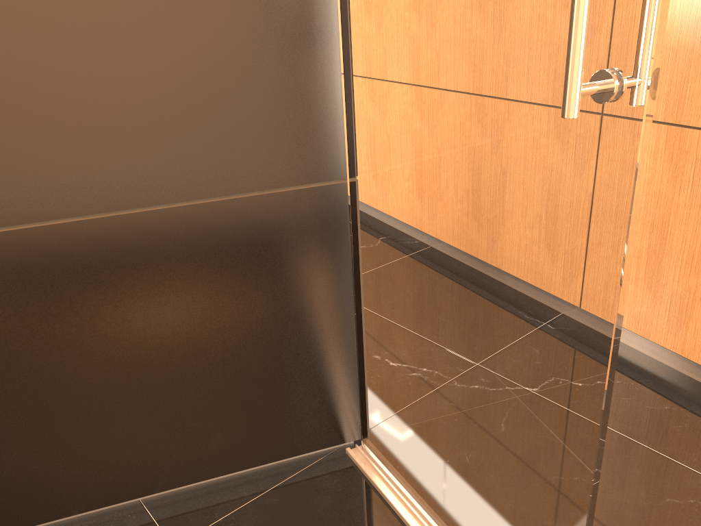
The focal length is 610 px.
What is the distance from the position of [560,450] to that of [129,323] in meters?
1.10

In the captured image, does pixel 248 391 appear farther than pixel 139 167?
Yes

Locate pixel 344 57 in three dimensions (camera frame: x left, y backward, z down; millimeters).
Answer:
(14, -1496, -507)

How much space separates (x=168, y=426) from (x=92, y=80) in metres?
0.96

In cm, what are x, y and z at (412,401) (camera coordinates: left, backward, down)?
(-16, -161, 37)

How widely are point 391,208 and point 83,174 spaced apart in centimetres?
73

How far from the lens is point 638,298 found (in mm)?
2367

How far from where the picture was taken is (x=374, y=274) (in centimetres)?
163

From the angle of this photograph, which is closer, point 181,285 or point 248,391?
point 181,285

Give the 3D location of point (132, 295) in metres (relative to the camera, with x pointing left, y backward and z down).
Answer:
(0.57, -1.57, 0.08)

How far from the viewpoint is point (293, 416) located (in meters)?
1.88

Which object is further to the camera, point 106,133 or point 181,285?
point 181,285

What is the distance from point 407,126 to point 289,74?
36 cm

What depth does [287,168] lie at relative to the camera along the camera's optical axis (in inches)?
62.3

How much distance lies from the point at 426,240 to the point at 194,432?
0.93 metres

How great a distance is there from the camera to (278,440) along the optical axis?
1891 millimetres

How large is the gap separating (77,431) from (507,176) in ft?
4.37

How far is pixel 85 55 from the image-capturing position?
1.34 m

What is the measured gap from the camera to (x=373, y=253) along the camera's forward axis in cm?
161

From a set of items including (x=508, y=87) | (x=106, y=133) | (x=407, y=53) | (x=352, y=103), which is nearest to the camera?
(x=508, y=87)

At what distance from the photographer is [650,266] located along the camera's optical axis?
7.50 feet

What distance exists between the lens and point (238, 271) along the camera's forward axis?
1.64 m

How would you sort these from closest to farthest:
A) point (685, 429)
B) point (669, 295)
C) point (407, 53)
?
point (407, 53), point (685, 429), point (669, 295)
